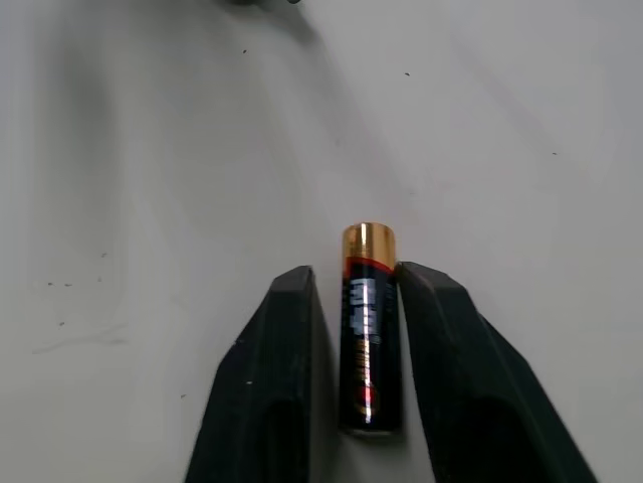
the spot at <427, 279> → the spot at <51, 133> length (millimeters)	132
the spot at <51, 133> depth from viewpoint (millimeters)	132
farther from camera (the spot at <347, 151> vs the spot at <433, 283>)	spot at <347, 151>
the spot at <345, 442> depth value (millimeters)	90
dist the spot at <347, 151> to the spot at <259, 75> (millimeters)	50
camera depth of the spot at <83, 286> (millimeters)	105
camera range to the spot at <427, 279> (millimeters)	83
